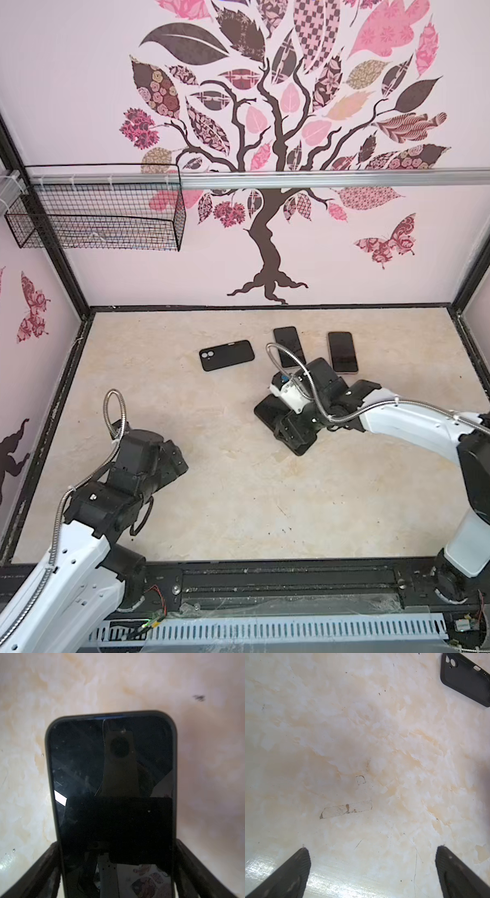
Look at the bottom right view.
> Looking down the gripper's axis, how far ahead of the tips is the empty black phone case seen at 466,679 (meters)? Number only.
0.297
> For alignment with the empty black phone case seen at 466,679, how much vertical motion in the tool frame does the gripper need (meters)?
0.122 up
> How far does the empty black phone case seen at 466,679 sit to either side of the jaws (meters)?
0.207 to the right
